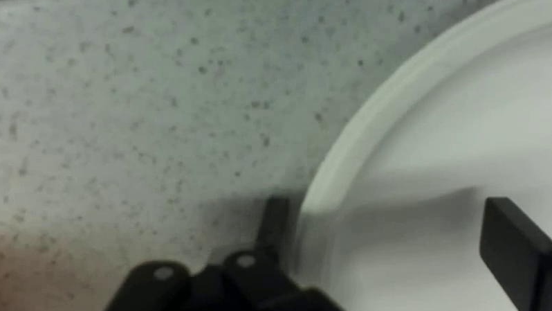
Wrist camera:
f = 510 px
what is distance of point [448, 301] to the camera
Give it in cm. 19.7 cm
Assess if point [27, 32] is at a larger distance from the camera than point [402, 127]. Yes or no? no
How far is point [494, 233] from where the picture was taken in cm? 15.9 cm
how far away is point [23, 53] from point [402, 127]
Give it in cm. 10.7 cm
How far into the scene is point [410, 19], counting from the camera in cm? 14.4 cm
